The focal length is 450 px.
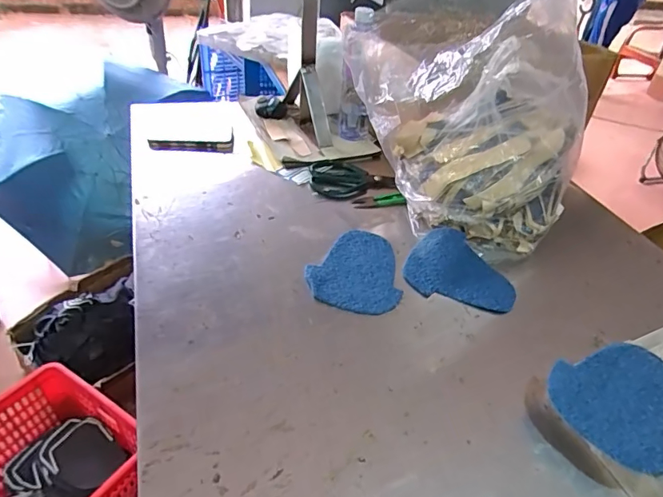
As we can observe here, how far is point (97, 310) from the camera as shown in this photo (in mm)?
1308

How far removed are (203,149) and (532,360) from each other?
66.5cm

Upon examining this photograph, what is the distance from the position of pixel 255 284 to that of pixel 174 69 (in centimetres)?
205.6

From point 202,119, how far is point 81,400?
0.74 meters

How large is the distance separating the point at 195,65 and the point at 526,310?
2.28 meters

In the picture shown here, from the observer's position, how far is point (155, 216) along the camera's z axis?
0.69 m

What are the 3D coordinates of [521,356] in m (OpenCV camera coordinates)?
(0.231, 0.132, 0.535)

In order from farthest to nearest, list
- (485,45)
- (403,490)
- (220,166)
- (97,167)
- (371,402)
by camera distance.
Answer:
(97,167)
(220,166)
(485,45)
(371,402)
(403,490)

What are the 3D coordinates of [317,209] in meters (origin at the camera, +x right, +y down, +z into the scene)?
(-0.021, -0.064, 0.746)

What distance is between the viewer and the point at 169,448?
422 mm

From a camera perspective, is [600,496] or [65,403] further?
[65,403]

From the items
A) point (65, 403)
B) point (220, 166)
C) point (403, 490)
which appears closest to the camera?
point (403, 490)

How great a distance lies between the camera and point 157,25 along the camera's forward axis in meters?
1.98

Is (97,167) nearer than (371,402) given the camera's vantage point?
No

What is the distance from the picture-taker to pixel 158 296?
56.5 cm

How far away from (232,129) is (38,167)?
3.585 ft

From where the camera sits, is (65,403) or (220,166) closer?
(220,166)

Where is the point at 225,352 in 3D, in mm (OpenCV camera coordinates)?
(-116, 116, 511)

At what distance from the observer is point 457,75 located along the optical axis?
58.3 centimetres

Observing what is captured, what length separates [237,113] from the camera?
97.1cm

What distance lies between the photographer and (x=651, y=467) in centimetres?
39.4

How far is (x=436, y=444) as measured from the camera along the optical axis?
17.33 inches

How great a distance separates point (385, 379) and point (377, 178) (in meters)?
0.42
